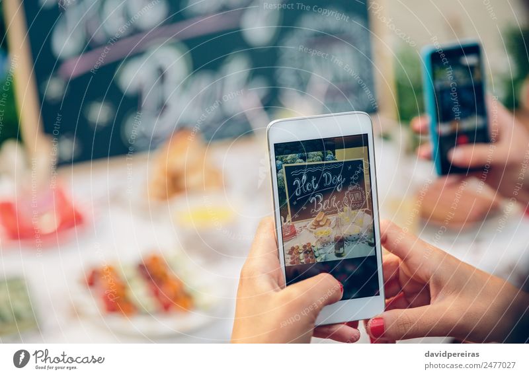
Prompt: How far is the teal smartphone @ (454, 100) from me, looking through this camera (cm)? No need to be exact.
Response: 81cm

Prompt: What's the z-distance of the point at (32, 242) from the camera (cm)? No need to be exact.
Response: 86cm

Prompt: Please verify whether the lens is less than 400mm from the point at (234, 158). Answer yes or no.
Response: No

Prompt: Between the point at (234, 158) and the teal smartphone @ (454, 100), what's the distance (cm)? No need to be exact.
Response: 23cm

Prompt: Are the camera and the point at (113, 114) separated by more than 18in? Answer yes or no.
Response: Yes

